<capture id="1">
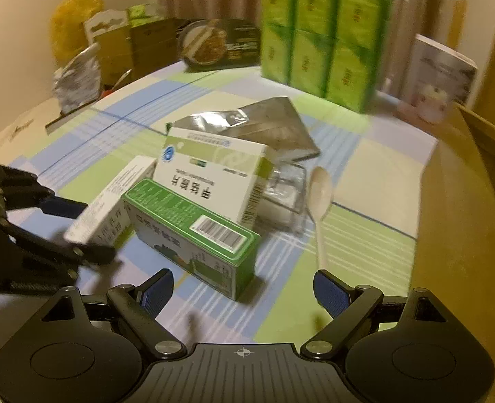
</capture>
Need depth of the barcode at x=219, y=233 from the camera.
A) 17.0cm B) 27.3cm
A)
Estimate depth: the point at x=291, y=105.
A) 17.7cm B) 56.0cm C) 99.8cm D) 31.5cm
D)
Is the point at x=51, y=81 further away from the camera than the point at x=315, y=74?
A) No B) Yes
B)
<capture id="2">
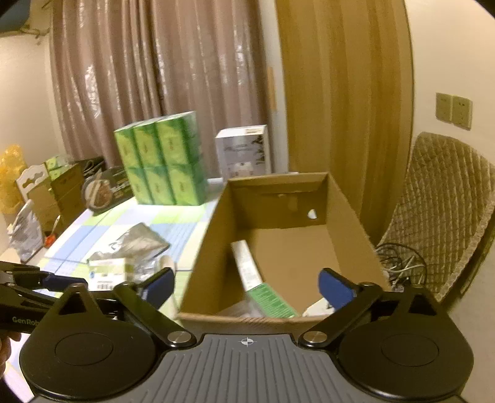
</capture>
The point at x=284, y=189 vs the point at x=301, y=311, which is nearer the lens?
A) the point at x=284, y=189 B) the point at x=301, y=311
B)
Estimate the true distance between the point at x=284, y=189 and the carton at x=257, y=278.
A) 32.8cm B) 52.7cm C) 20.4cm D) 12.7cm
C)
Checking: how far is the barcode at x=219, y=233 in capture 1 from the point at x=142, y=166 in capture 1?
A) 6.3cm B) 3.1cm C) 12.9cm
C)
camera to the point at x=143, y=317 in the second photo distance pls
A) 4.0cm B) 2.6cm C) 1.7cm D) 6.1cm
D)
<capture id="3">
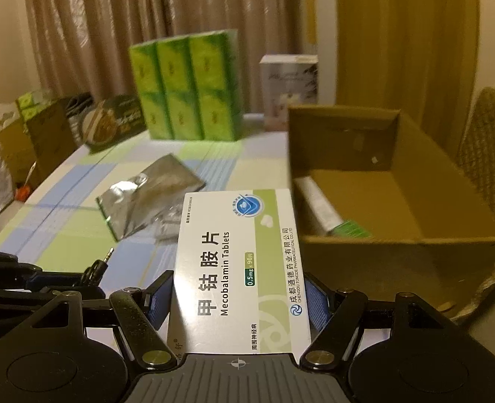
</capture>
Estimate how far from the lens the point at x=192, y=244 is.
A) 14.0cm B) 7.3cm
A)
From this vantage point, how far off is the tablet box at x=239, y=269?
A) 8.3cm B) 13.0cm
B)
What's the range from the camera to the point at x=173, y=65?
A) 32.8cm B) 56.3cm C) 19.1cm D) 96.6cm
B)
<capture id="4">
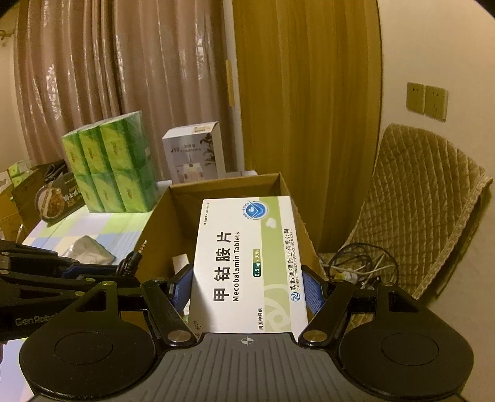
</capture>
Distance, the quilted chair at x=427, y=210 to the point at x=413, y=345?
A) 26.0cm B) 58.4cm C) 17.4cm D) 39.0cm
B)
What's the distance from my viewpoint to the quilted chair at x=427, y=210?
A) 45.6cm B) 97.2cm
A)
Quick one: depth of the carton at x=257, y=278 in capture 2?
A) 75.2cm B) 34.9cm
B)
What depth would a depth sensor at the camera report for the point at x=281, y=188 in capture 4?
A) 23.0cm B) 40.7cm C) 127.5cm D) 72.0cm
B)
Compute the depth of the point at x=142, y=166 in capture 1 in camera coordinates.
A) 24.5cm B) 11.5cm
A)
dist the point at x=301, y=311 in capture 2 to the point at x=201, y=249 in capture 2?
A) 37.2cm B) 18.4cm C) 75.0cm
B)
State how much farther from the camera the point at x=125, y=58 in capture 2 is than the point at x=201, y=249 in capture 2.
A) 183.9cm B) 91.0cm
B)
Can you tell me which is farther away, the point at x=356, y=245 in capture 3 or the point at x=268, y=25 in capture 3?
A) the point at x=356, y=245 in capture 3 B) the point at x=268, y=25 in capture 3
B)
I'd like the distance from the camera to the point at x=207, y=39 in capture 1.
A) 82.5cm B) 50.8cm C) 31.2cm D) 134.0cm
B)
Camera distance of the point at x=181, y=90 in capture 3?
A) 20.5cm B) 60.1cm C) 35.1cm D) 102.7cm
B)
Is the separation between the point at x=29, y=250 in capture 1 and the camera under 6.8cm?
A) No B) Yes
A)
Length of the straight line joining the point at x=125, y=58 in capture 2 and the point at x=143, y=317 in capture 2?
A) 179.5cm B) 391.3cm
A)
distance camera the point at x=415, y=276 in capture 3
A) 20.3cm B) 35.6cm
A)
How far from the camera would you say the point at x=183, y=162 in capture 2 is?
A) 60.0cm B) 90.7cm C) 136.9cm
A)
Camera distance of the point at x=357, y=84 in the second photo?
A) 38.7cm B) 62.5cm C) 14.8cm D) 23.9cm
B)
